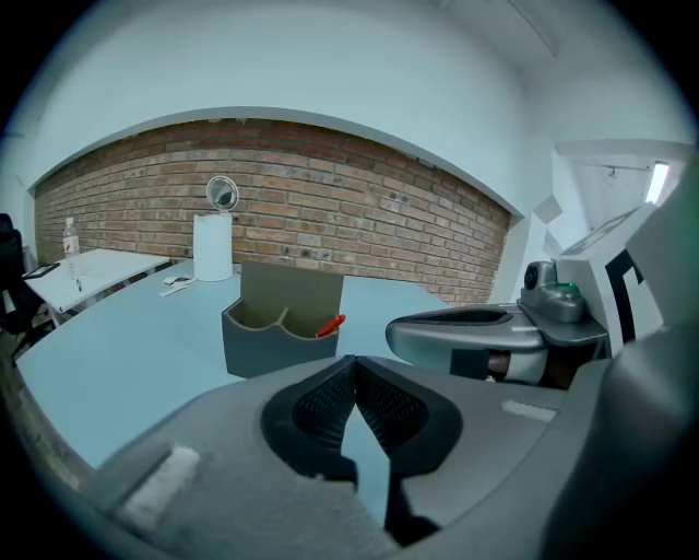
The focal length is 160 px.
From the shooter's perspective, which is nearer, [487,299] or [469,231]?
[469,231]

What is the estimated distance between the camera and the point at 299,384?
0.065 metres

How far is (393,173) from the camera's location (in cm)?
70.2

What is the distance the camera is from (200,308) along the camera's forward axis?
0.303 meters

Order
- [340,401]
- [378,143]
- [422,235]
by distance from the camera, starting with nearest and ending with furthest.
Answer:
1. [340,401]
2. [378,143]
3. [422,235]

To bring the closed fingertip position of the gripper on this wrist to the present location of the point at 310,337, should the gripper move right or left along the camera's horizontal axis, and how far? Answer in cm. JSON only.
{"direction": "left", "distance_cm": 6.8}

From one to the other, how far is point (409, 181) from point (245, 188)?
29.89 inches

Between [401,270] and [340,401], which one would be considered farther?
[401,270]

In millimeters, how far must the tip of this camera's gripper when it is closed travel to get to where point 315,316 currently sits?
138

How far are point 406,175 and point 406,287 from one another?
556 millimetres

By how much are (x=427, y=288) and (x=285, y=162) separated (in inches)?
38.73

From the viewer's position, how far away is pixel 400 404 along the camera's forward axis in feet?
0.205

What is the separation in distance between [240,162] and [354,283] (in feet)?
2.370

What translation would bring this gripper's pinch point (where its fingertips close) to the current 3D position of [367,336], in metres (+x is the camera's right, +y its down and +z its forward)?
(0.030, 0.078, 0.245)

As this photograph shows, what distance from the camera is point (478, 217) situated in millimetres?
885

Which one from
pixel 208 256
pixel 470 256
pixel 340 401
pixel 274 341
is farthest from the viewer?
pixel 470 256

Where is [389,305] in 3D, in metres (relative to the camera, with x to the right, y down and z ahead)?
(0.130, 0.094, 0.537)

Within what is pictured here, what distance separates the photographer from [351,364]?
96 millimetres

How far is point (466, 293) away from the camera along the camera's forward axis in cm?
104.0

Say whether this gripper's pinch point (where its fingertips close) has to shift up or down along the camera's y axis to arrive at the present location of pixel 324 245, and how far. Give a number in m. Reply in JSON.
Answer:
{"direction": "up", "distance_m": 0.198}

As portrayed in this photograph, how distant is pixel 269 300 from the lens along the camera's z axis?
223mm

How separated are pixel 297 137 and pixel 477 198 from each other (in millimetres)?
1085

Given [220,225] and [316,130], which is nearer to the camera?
[220,225]

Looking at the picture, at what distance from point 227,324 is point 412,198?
877mm

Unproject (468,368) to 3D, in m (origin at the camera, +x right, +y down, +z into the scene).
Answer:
(0.067, 0.052, 0.075)

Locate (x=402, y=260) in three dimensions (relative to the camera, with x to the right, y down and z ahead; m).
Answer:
(0.274, -0.088, 0.844)

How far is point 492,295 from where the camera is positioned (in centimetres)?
110.7
